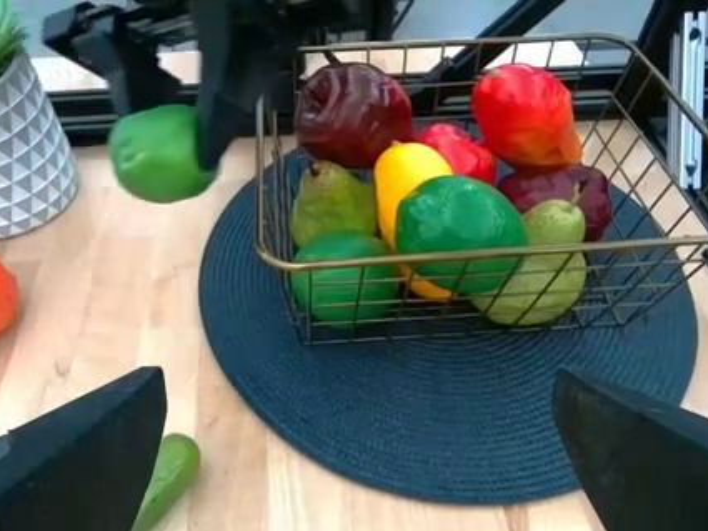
width of the rough green oval fruit at (162, 175)? In millimetres, please.
Answer: Around 42 millimetres, I'd say.
the rough green oval fruit at (162, 175) or the cucumber at (177, 466) nearer to camera
Answer: Closer: the rough green oval fruit
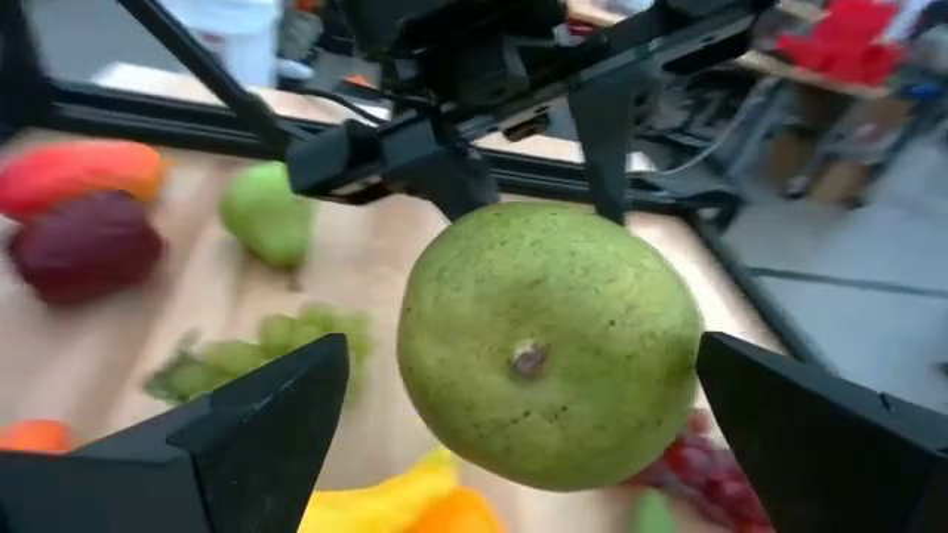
width of the green round fruit at (551, 323)? In millimetres, please.
Answer: Around 77 millimetres, I'd say.
the green round fruit at (551, 323) or the pear at (264, 213) nearer to camera
Answer: Closer: the green round fruit
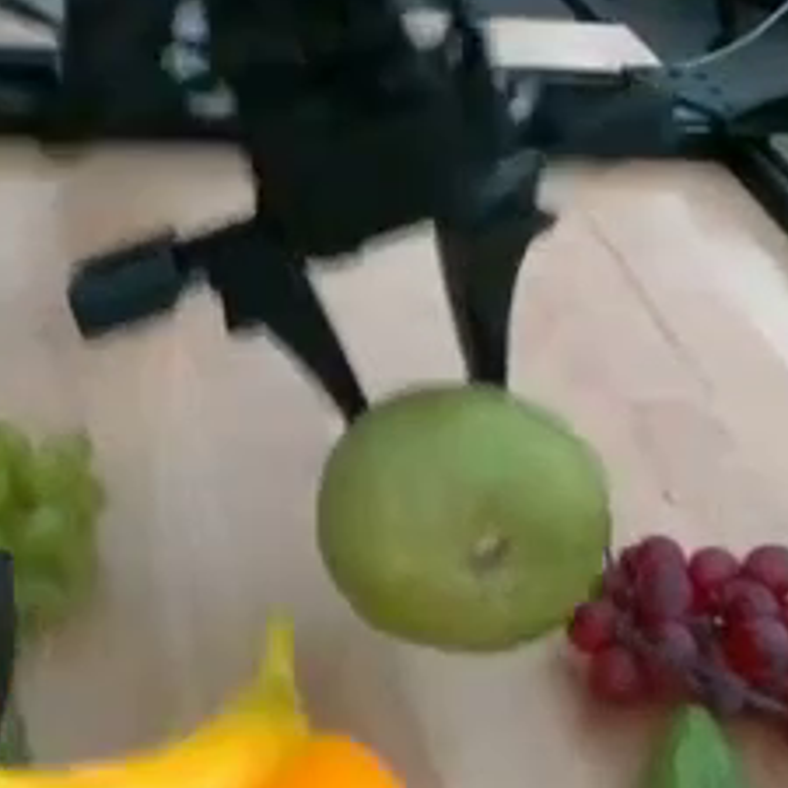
the dark red fruit at (772, 565) or the green round fruit at (460, 495) nearer to camera
Answer: Closer: the green round fruit
